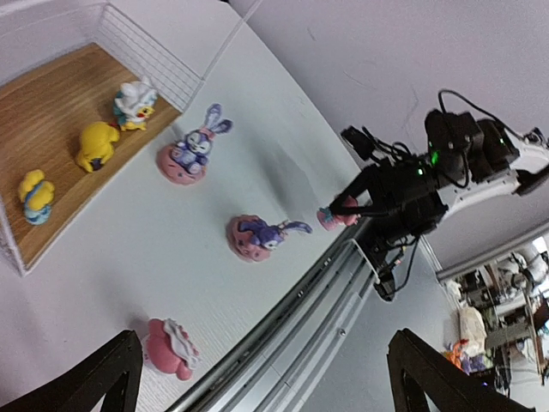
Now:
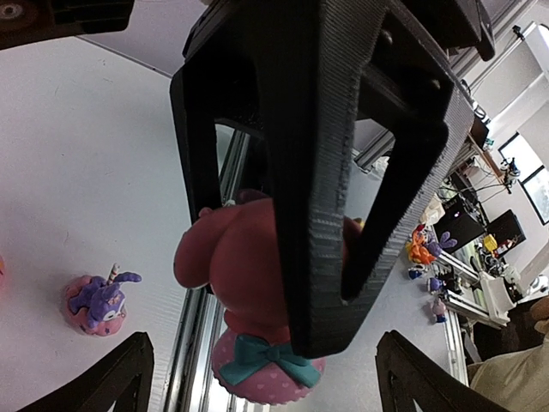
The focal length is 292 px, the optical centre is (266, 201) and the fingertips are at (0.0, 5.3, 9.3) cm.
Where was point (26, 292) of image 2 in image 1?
[207, 202]
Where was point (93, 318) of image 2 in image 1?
[258, 238]
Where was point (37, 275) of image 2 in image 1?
[220, 197]
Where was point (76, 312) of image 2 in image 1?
[243, 231]
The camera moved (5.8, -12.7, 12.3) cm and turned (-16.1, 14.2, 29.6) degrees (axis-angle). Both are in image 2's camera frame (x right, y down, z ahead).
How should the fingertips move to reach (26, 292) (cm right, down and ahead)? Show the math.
Same point in image 1: (207, 202)
Lens distortion: too large to triangulate
Depth ≈ 20.9 cm
Right of the camera ≈ -23.5 cm
Down from the camera ≈ 8.9 cm
Offset = (right, down, depth) - fingertips = (-23.5, 8.9, 20.9) - (0.0, 5.3, 9.3) = (-23.5, 3.6, 11.6) cm
Between the fingers? no
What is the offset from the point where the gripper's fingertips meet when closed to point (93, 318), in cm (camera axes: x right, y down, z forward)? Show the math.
Same point in image 1: (258, 238)
Lens distortion: too large to triangulate
Depth ≈ 20.8 cm
Right of the camera ≈ -14.9 cm
Down from the camera ≈ 10.0 cm
Offset = (right, down, depth) - fingertips = (-14.9, 10.0, 20.8) - (0.0, 5.3, 9.3) = (-14.9, 4.7, 11.5) cm
Between the fingers? no
